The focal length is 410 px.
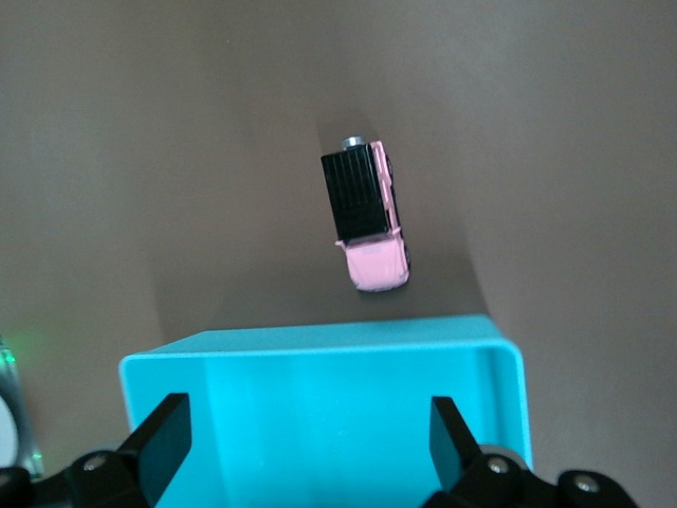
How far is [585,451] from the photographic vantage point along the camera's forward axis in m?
0.35

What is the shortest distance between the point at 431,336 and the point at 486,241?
0.363 feet

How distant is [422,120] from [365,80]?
6.1 centimetres

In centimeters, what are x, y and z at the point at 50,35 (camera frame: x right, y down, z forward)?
(-30.9, -23.4, 43.1)

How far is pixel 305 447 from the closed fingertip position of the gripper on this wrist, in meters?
0.28

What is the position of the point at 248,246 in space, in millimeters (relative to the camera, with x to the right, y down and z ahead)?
(-92, -9, 404)

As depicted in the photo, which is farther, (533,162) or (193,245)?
(193,245)

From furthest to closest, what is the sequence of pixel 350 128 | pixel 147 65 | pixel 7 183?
pixel 7 183 > pixel 147 65 > pixel 350 128

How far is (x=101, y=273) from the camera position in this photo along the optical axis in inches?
17.90

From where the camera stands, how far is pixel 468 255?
1.159 ft

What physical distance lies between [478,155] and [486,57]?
0.08 m

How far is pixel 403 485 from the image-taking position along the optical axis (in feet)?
1.27

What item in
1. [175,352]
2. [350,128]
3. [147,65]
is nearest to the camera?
[175,352]

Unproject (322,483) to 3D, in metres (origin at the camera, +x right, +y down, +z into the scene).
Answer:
(-0.019, 0.229, 0.410)

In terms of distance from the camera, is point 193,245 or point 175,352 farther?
point 193,245

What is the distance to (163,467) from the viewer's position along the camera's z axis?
0.13 metres

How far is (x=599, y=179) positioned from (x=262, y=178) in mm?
288

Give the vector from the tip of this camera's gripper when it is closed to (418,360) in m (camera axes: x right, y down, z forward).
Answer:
(0.080, 0.035, 0.205)

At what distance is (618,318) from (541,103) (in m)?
0.18

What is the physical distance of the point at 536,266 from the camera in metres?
0.34

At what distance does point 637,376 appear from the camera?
0.33 m

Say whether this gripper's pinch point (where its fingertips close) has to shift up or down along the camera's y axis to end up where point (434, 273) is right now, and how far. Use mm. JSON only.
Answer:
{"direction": "up", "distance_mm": 44}

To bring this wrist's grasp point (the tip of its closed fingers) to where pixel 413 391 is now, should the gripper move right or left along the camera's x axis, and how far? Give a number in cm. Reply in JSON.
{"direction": "right", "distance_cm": 7.7}

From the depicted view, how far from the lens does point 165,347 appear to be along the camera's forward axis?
351mm

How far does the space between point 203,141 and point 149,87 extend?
8.1 centimetres

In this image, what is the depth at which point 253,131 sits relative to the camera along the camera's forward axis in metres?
0.39
